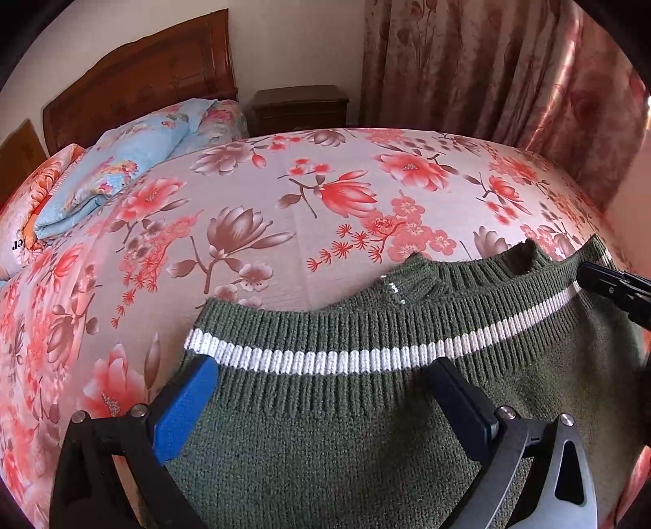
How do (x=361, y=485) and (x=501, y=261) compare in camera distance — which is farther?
(x=501, y=261)

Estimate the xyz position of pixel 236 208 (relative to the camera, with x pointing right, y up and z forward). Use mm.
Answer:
(-73, 63, 195)

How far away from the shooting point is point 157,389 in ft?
0.378

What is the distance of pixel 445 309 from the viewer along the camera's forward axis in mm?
122

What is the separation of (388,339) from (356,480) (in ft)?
0.227

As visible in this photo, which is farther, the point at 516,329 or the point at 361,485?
the point at 516,329

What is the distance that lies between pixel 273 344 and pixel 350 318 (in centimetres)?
4.0

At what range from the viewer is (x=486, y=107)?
41.4 cm

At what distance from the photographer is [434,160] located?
24.6 centimetres

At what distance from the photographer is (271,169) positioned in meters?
0.228

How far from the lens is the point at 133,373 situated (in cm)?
11.9

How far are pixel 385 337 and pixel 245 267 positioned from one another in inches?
3.98

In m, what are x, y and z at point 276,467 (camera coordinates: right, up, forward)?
(-0.021, -0.081, 0.087)

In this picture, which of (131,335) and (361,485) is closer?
(361,485)

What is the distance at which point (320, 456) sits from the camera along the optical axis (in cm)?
9.0

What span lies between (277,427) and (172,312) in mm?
102

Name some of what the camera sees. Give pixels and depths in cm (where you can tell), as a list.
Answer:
- carved wooden headboard (138, 77)
- dark nightstand (301, 108): 100.8 cm
- light blue quilt (122, 163)
- green knitted sweater (326, 440): 9.4 cm
- bed (326, 228): 18.1 cm

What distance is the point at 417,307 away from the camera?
0.123 metres
